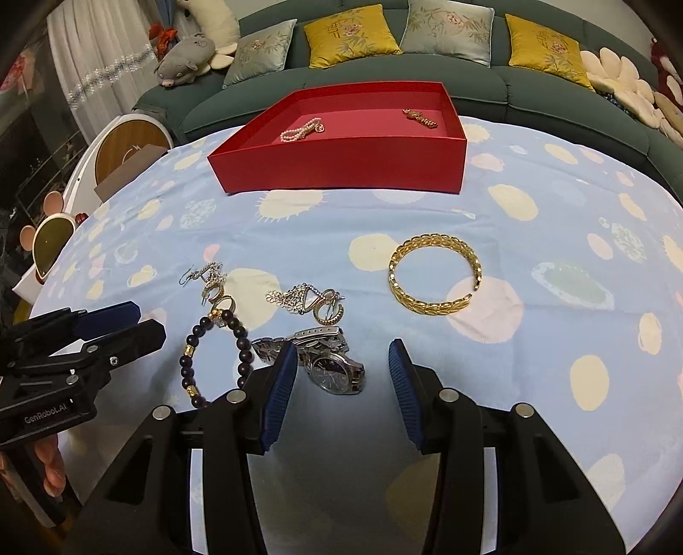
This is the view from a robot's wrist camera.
<question>How far away does the spot at pixel column 330, row 56 sit from the point where this was shot? Reply in plain English.</question>
<answer>86.9 cm from the camera.</answer>
<question>Checking: how far is the spot at pixel column 123, row 238 from my camera right now? Reply in plain English.</question>
<answer>About 27.5 cm.</answer>
<question>Could you check which is nearer to the camera, the steel wristwatch near column 337, row 369 or the spot at pixel column 448, row 241? Reply in plain English.</question>
<answer>I'd say the steel wristwatch near column 337, row 369.</answer>
<question>Not the pixel distance, the real one: how far is the spot at pixel column 123, row 238 from the steel wristwatch near column 337, row 369? Reply in plain English.</question>
<answer>My estimate is 36.0 cm.</answer>
<question>farther from camera: the spot at pixel column 343, row 460 than the spot at pixel column 319, row 64? True or false?</question>
<answer>False</answer>
<question>What distance separates the spot at pixel column 445, row 103 from the camera? Reply in plain English.</question>
<answer>About 26.1 cm.</answer>
<question>I want to know how far the spot at pixel column 348, row 486 is from the camera. Reply in plain English.</question>
<answer>Maybe 9.1 cm.</answer>
